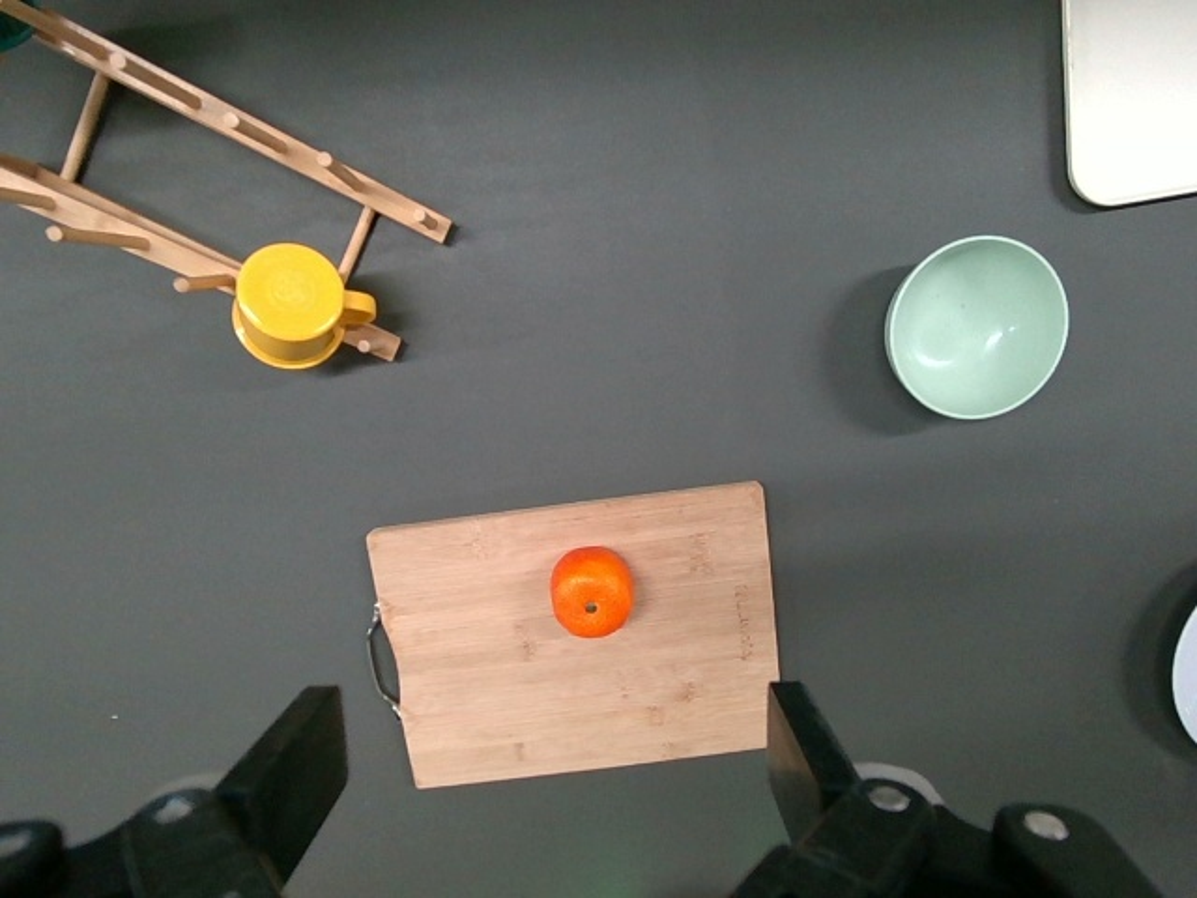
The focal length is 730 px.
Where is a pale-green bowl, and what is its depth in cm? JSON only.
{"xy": [979, 317], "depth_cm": 57.3}
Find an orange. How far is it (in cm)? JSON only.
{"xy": [591, 588], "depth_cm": 55.2}
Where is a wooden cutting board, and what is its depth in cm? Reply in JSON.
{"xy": [509, 696], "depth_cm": 62.9}
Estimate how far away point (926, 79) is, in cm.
55.5
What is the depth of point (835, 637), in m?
0.633
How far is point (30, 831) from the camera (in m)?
0.099
